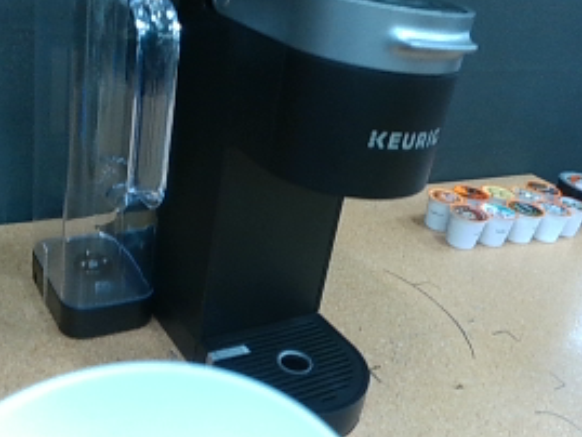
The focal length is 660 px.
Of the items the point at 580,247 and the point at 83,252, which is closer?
the point at 83,252

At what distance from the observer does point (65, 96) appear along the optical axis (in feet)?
1.525

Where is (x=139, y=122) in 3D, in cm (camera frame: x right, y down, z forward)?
(-10.0, -6.3, 43.7)

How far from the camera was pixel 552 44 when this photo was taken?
0.968 metres

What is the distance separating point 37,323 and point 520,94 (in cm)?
75.6

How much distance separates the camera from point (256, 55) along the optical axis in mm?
405

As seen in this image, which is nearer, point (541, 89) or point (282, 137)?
point (282, 137)

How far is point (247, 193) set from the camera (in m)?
0.477

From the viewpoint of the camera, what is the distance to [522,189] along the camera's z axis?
0.934 m

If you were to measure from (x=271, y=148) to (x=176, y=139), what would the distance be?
0.127m

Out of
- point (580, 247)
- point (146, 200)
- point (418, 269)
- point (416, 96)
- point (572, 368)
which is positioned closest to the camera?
point (416, 96)

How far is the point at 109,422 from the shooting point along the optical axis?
122mm

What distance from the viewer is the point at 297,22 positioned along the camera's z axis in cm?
37.0

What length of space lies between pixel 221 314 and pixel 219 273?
40mm

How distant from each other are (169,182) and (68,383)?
0.413m

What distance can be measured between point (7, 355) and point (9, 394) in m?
0.044

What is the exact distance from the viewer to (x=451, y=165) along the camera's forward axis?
3.326 feet

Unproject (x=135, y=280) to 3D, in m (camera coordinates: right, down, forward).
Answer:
(-0.128, 0.051, 0.546)

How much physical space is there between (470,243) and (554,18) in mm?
364

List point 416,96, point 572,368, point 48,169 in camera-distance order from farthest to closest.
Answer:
1. point 572,368
2. point 48,169
3. point 416,96

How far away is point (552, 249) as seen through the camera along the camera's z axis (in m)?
0.879

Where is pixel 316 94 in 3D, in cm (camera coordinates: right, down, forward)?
(1.5, -7.0, 37.4)

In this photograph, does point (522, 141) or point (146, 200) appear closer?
point (146, 200)
